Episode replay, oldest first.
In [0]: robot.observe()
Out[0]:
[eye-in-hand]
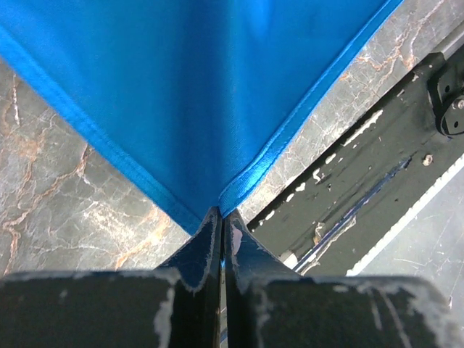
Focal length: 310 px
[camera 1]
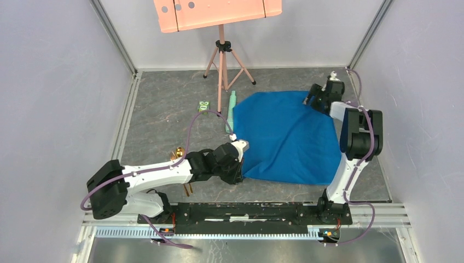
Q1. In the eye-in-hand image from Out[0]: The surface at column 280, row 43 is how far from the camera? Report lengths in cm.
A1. 20.1 centimeters.

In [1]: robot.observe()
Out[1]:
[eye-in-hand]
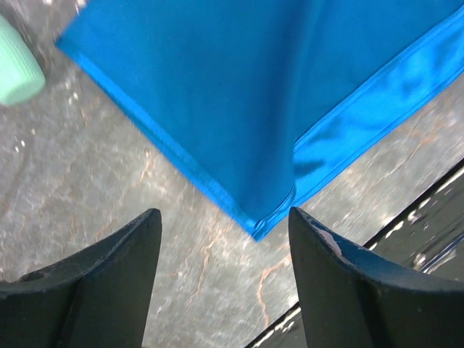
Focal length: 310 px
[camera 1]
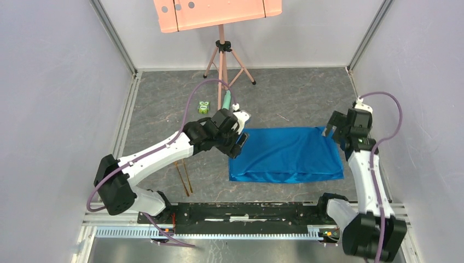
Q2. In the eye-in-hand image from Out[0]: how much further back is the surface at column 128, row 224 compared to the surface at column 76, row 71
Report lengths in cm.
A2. 3.6 centimeters more distance.

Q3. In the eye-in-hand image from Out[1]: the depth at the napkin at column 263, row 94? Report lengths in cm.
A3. It's 26.9 centimeters away.

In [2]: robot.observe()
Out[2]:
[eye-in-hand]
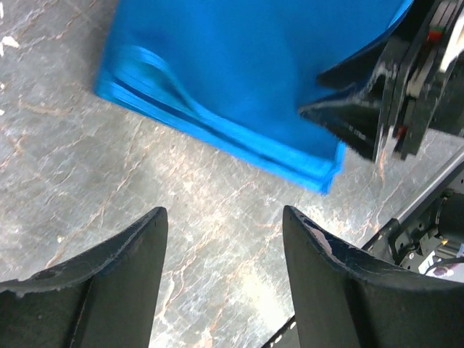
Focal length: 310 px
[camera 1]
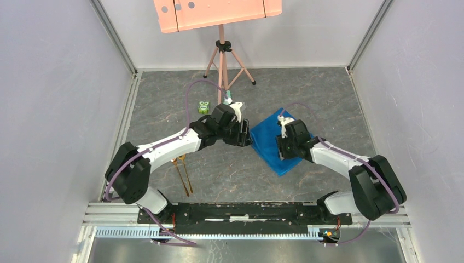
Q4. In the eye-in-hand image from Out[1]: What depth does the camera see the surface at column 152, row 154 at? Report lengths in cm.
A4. Looks like 27.3 centimeters.

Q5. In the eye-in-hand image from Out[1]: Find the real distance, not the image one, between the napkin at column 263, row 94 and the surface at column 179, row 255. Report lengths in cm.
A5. Estimated: 16.7 centimeters.

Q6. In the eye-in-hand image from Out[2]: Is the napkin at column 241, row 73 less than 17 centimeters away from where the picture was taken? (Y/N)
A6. N

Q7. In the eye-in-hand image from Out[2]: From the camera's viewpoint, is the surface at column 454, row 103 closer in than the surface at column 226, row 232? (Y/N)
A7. Y

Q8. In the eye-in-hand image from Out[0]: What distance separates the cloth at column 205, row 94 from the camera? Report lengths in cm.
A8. I'd estimate 18.1 centimeters.

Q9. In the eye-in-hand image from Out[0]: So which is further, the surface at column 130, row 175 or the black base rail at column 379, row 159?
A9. The black base rail at column 379, row 159 is the more distant one.

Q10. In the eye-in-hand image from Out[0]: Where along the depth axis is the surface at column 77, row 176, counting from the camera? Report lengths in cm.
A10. I'd say 17.7 centimeters.

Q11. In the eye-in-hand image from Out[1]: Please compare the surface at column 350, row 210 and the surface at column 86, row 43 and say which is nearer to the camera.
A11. The nearer one is the surface at column 86, row 43.

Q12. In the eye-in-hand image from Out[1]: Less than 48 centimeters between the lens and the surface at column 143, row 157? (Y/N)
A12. Y

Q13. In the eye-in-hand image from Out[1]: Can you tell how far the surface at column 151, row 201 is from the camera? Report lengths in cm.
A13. Roughly 28.3 centimeters from the viewpoint.

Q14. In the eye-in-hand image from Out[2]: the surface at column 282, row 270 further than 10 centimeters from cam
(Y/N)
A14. Y

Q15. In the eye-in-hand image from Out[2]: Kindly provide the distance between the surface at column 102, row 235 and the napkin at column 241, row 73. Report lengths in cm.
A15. About 16.7 centimeters.

